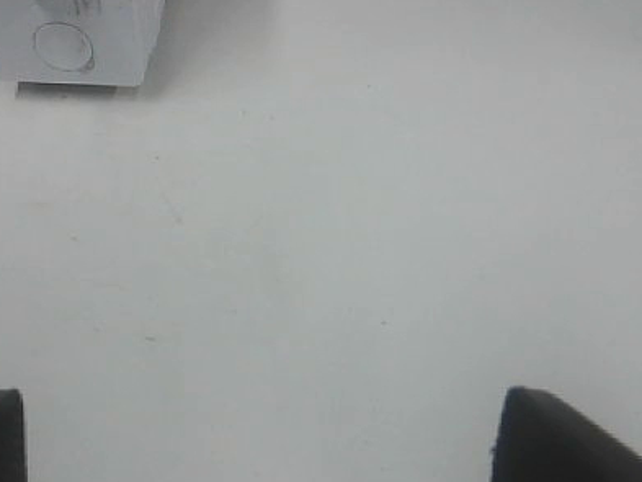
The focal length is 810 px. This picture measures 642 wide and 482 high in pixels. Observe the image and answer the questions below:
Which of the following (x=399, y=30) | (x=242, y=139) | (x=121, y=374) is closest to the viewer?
(x=121, y=374)

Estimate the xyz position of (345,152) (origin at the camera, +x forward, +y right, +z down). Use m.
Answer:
(0.512, 0.015, -0.055)

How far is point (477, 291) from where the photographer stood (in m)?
0.450

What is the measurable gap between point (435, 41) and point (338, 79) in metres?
0.083

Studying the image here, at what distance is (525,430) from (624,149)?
18.06 inches

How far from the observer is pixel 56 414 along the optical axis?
0.386 m

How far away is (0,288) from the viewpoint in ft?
1.407

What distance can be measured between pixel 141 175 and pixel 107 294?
0.089 metres

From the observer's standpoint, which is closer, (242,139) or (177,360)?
(177,360)

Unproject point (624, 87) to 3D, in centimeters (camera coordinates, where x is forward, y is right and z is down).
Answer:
(57.2, 20.4, -10.4)

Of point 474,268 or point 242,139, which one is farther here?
point 242,139

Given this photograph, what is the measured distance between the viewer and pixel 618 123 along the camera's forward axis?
1.798ft

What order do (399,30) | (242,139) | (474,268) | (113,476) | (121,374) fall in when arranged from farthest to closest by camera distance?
(399,30)
(242,139)
(474,268)
(121,374)
(113,476)

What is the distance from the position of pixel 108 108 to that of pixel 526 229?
10.66 inches

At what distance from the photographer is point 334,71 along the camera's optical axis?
0.562 meters

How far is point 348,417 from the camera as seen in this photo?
1.299ft

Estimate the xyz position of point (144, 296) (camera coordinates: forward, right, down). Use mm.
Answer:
(432, -94, 30)

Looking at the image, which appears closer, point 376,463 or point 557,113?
point 376,463

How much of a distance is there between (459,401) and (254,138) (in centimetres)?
21.1

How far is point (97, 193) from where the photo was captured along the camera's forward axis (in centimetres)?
47.6

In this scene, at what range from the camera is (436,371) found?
41.6cm

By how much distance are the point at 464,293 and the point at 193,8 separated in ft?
0.987

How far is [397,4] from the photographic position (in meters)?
0.617
